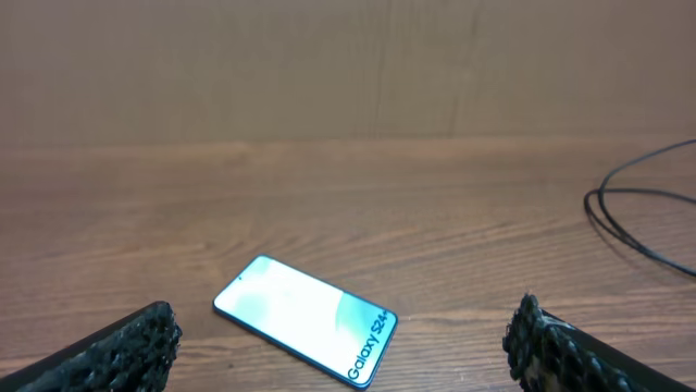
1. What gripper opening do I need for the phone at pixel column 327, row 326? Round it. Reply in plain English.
Measured across, the phone at pixel column 327, row 326 comes to 7 centimeters.
